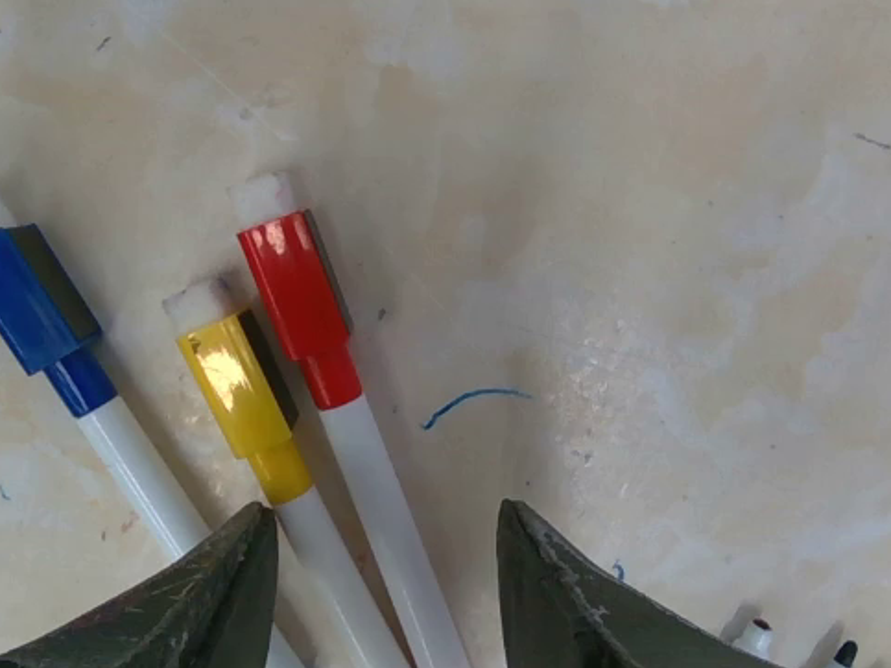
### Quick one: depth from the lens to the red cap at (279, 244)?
13.1 cm

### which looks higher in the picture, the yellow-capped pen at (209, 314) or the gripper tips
The yellow-capped pen at (209, 314)

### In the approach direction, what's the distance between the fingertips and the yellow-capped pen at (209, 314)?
2.7 cm

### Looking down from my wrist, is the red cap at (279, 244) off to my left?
Yep

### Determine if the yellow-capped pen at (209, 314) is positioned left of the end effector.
Yep

